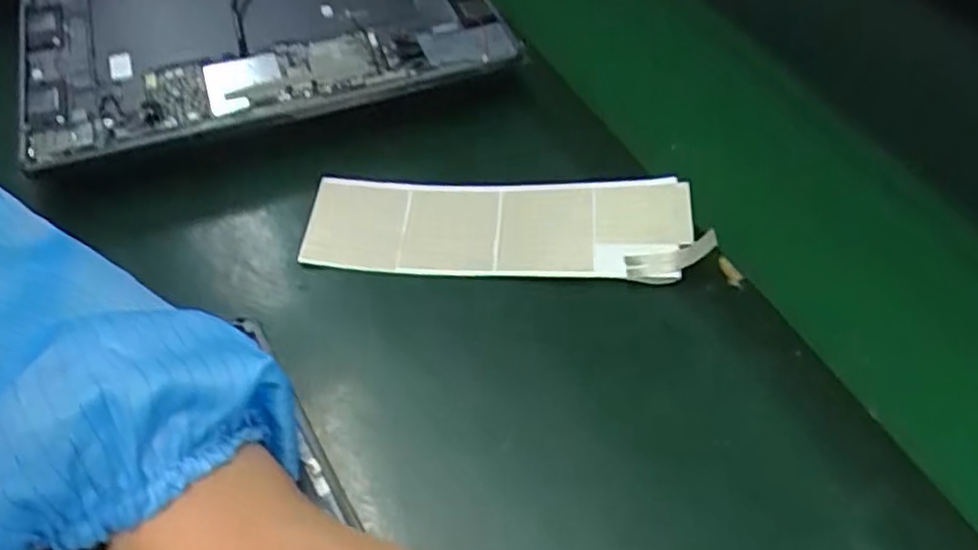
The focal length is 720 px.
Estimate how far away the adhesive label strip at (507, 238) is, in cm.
34.6
